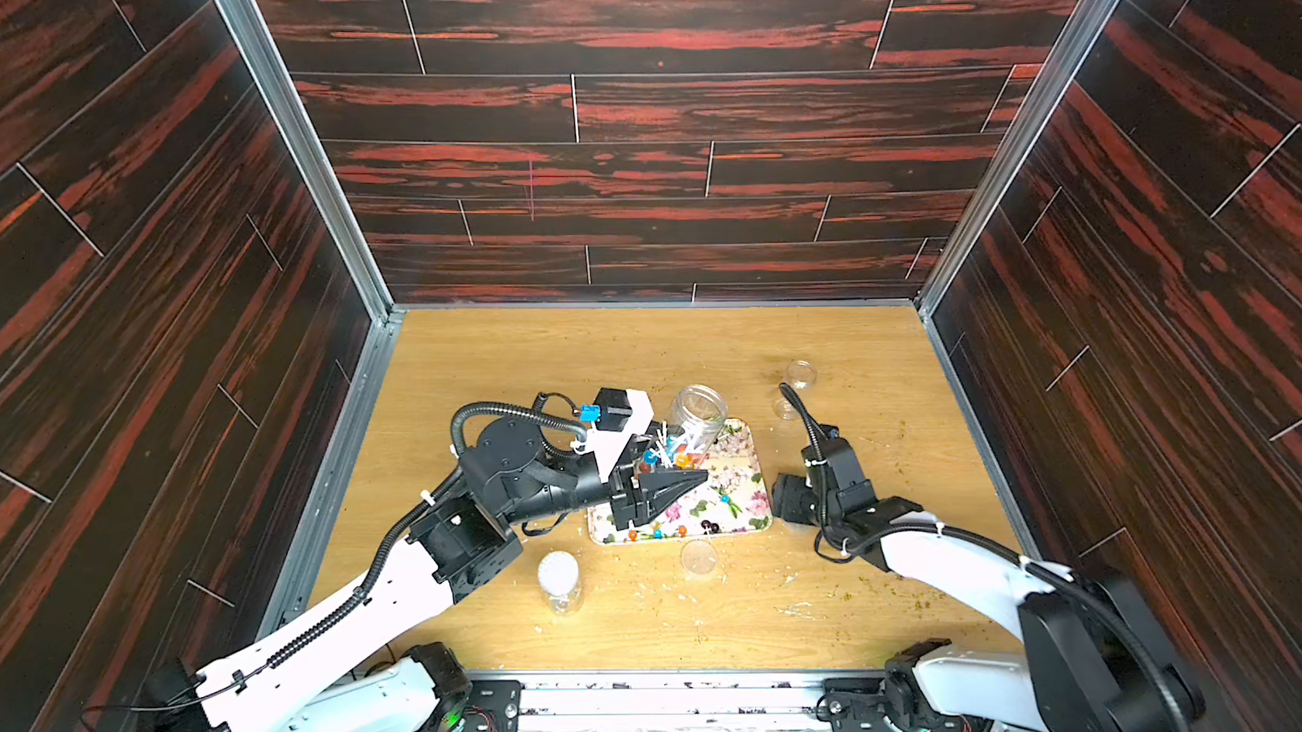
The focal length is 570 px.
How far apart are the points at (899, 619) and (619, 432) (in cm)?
59.8
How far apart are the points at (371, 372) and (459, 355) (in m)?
0.180
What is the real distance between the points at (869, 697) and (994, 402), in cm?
58.1
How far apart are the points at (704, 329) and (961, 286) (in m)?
0.522
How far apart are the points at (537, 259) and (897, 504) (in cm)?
78.9
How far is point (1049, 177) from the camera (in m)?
0.895
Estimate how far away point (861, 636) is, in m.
0.816
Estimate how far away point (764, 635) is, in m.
0.817
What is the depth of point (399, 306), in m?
1.250
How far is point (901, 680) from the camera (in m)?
0.664
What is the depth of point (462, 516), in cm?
52.9
